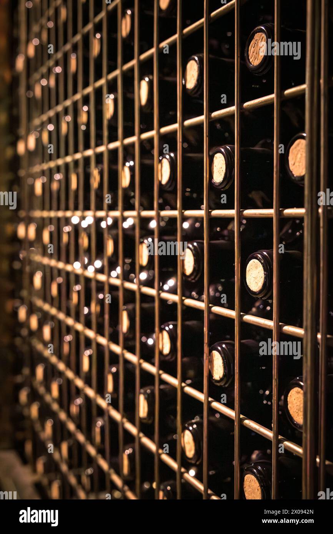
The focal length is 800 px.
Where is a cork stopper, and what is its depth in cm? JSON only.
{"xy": [297, 157], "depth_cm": 41.1}
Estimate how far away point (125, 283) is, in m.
0.605
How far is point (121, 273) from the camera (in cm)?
60.9
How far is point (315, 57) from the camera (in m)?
0.393
